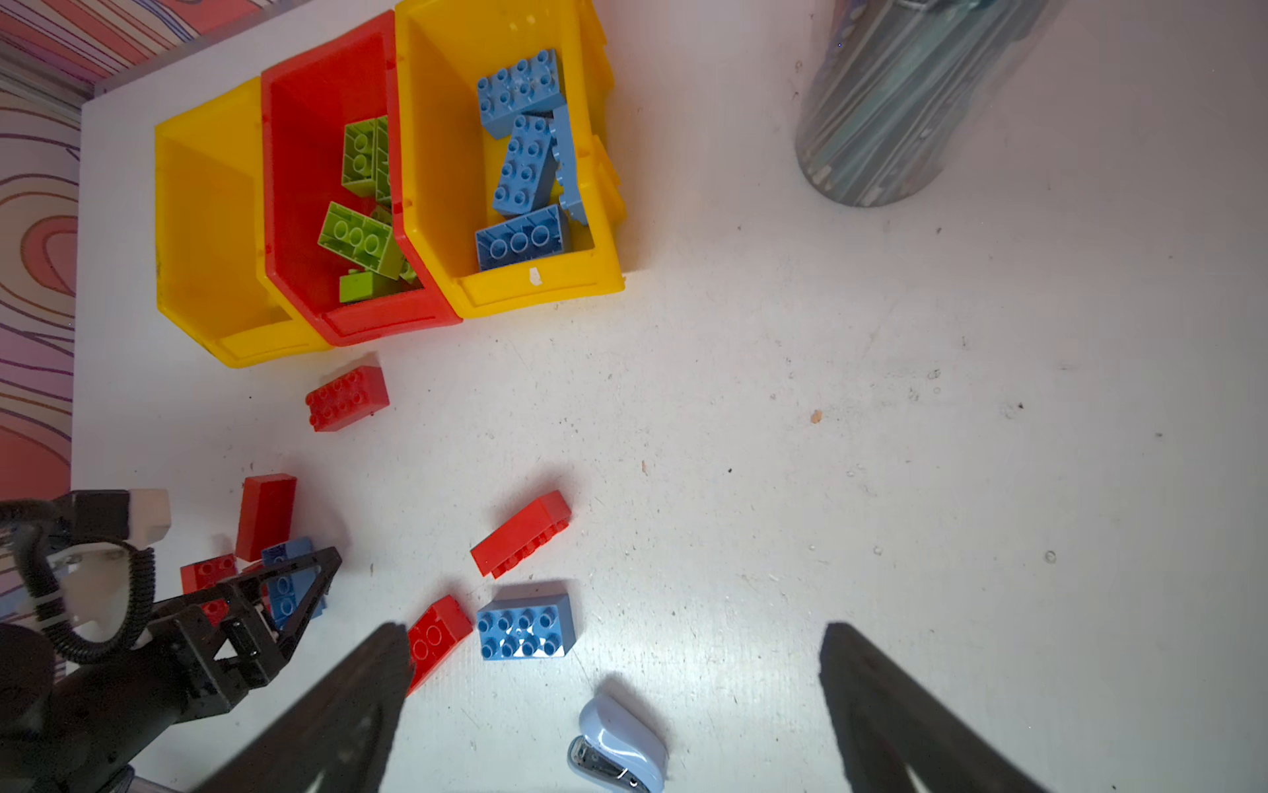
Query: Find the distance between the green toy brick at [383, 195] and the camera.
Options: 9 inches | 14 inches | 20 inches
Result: 14 inches
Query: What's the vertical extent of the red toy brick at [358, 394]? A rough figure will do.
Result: 1 inch
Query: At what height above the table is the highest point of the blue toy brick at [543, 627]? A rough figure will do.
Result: 1 inch
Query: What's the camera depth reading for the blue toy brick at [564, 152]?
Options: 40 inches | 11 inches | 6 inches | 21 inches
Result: 11 inches
